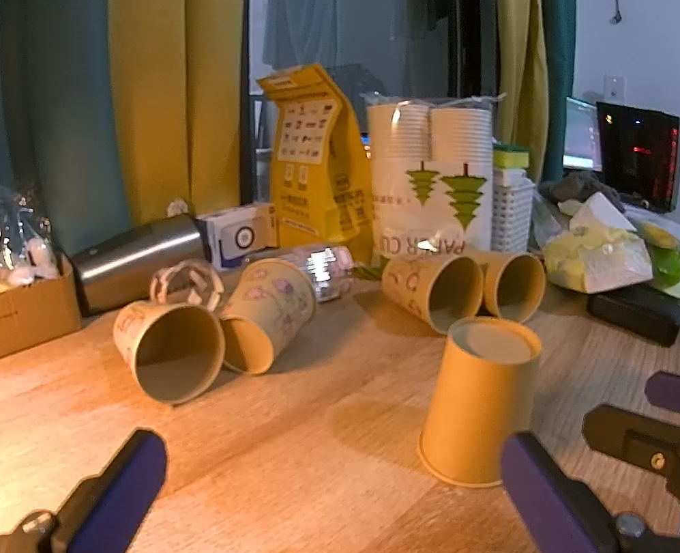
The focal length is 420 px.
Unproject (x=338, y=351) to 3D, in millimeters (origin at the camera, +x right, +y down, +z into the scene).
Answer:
(-1, 63, 348)

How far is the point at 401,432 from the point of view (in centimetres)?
25.1

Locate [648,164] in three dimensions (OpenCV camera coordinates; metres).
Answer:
(1.368, -0.542, 1.451)

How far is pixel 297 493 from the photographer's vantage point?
7.96 inches

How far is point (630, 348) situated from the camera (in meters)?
0.335

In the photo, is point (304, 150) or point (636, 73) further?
point (636, 73)

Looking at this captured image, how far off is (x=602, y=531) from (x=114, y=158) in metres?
0.504

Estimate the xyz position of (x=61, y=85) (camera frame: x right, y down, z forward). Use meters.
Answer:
(-0.287, -0.211, 0.336)

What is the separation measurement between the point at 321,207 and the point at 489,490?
0.369m

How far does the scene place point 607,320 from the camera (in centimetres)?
38.7

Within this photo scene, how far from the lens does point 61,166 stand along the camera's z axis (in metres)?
0.376

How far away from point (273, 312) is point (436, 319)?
6.36 inches

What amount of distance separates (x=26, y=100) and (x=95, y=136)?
106mm

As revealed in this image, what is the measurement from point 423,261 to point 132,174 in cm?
34.5

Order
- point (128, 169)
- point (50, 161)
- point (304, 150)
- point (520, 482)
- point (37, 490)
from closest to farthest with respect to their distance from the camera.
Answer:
point (520, 482) → point (37, 490) → point (50, 161) → point (128, 169) → point (304, 150)

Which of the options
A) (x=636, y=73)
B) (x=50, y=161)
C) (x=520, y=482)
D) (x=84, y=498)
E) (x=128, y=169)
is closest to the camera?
(x=84, y=498)

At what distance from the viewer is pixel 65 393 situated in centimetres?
27.2

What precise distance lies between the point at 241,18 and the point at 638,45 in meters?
2.077

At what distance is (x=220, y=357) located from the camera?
11.64 inches

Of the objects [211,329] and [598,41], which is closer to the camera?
[211,329]

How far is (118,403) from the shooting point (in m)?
0.269

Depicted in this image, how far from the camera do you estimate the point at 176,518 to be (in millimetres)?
178

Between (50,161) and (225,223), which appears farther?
(225,223)
